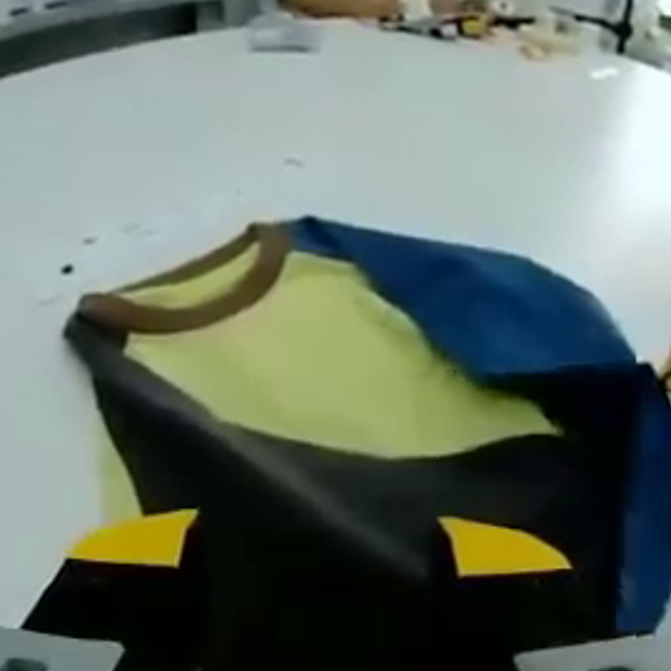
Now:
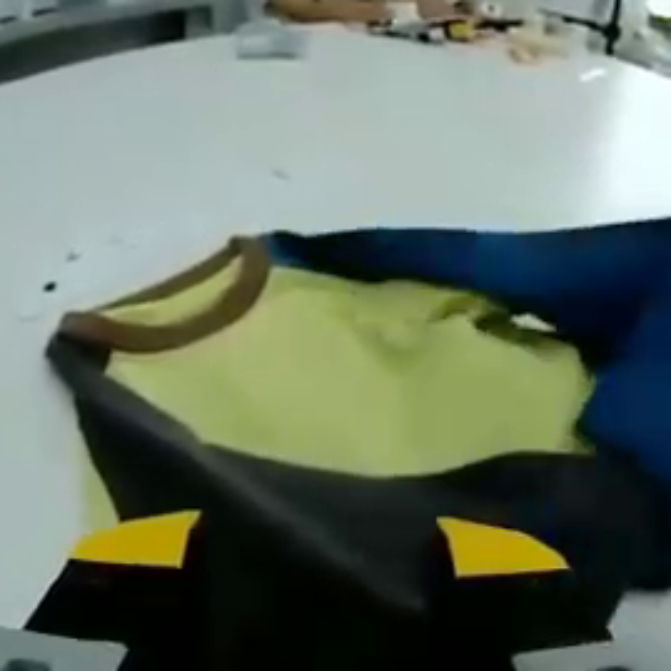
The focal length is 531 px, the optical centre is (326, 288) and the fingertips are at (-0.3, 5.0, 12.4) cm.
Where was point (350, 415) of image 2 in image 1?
[364, 396]
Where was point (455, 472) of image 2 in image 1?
[470, 453]
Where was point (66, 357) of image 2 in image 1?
[84, 338]
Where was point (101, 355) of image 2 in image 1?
[119, 336]
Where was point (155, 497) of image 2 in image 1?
[175, 473]
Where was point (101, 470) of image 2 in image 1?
[119, 447]
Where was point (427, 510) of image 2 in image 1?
[437, 498]
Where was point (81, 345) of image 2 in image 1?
[99, 326]
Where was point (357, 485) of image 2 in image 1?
[372, 466]
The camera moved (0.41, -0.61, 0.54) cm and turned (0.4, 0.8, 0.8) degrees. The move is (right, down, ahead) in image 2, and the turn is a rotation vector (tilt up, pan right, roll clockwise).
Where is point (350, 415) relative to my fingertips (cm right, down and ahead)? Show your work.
In image 1: (364, 396)
Lens distortion: small
Without the rotation = (364, 396) rotated by (-0.4, -0.8, -0.8) degrees = (358, 399)
Parallax in y = 399 - 415 = -16 px
Pixels from centre = 399 - 288 = 111 px
Depth = (focal length * move down - pixels from centre * move ahead) / parallax = (531 * (-0.61) - 111 * 0.54) / (-16) = (-323.91 - 59.94) / (-16) = -383.85 / (-16) = 24.0 cm
Right of the camera: about 1.1 cm
Down from the camera: about 5.9 cm
Offset = (right, down, depth) - fingertips = (1.1, 5.9, 24.0) - (-0.3, 5.0, 12.4) = (1.4, 0.9, 11.6) cm
Between the fingers? no
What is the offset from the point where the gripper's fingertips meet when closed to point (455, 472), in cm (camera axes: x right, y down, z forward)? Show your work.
In image 1: (470, 453)
Lens distortion: too large to triangulate
Depth by eye: about 21.5 cm
Right of the camera: about 5.6 cm
Down from the camera: about 8.0 cm
Offset = (right, down, depth) - fingertips = (5.6, 8.0, 21.5) - (-0.3, 5.0, 12.4) = (5.9, 3.0, 9.1) cm
Between the fingers? no
